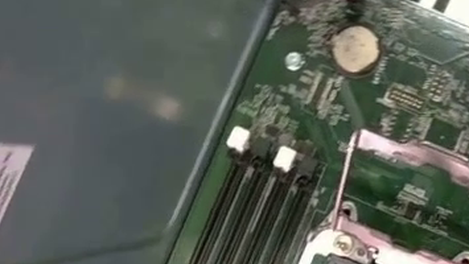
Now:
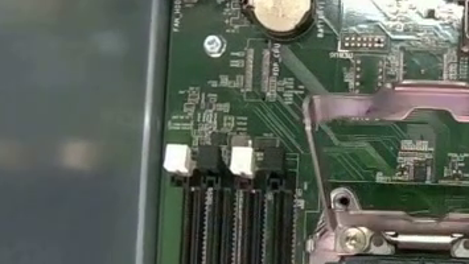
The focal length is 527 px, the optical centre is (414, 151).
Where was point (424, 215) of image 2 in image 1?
[402, 245]
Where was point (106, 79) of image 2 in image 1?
[211, 67]
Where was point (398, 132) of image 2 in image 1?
[405, 176]
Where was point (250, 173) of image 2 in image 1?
[287, 169]
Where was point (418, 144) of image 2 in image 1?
[417, 190]
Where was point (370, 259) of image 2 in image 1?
[350, 263]
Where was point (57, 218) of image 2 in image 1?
[147, 159]
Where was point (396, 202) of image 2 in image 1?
[385, 227]
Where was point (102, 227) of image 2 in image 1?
[169, 171]
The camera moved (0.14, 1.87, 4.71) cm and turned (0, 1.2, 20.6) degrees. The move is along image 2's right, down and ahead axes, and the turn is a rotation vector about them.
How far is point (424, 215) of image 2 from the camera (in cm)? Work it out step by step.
In image 1: (402, 245)
Lens distortion: small
Corrected for the turn = (402, 245) rotated by (0, -1.2, -20.6) degrees = (425, 245)
Parallax in y = 245 − 215 = 30 px
Pixels from centre = 245 − 151 = 94 px
Depth = (focal length × move down − pixels from centre × move ahead) / parallax = (527 × 1.87 − 94 × 4.71) / 30 = (985.49 − 442.74) / 30 = 542.75 / 30 = 18.1 cm
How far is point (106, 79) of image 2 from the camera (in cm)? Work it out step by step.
In image 1: (211, 67)
Lens distortion: small
Corrected for the turn = (211, 67) rotated by (0, -1.2, -20.6) degrees = (182, 146)
Parallax in x = 182 − 106 = 76 px
Pixels from centre = 182 − 414 = -232 px
Depth = (focal length × move right − pixels from centre × move ahead) / parallax = (527 × 0.14 − (-232) × 4.71) / 76 = (73.78 − (-1092.72)) / 76 = 1166.5 / 76 = 15.3 cm
